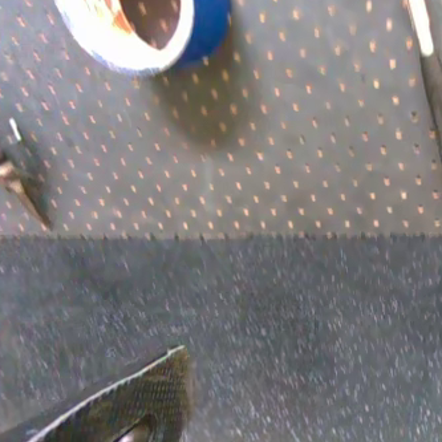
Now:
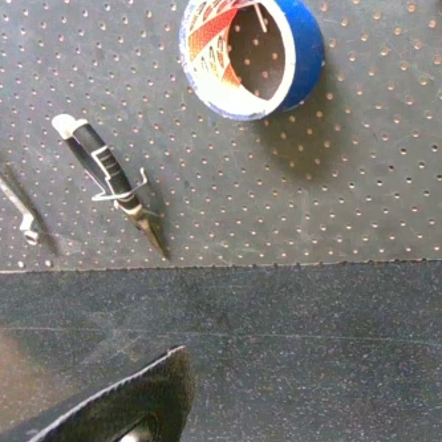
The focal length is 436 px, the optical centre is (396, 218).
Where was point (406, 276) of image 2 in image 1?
[314, 252]
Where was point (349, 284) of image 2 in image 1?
[254, 259]
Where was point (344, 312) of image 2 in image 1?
[246, 287]
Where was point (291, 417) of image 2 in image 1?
hidden
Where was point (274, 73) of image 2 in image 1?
[173, 25]
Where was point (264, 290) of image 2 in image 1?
[161, 263]
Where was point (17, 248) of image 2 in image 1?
out of view
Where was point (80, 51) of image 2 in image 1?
out of view
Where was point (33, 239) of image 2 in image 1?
out of view
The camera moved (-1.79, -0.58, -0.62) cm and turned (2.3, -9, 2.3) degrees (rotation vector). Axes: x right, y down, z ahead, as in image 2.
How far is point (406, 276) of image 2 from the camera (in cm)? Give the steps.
Match in image 1: (314, 252)
Lens distortion: small
With the camera's turn undone = (314, 252) rotated by (-2.3, 9, -2.3) degrees = (385, 271)
Shift in x = 385 − 406 = -21 px
Pixels from centre = 385 − 396 = -11 px
Depth = (focal length × move right − pixels from centre × move ahead) / shift = (436 × (-1.79) − (-11) × (-0.62)) / (-21) = (-780.44 − 6.82) / (-21) = -787.26 / (-21) = 37.5 cm
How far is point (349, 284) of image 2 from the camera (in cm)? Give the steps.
Match in image 1: (254, 259)
Lens distortion: small
With the camera's turn undone = (254, 259) rotated by (-2.3, 9, -2.3) degrees = (328, 279)
Shift in x = 328 − 349 = -21 px
Pixels from centre = 328 − 396 = -68 px
Depth = (focal length × move right − pixels from centre × move ahead) / shift = (436 × (-1.79) − (-68) × (-0.62)) / (-21) = (-780.44 − 42.16) / (-21) = -822.6 / (-21) = 39.2 cm
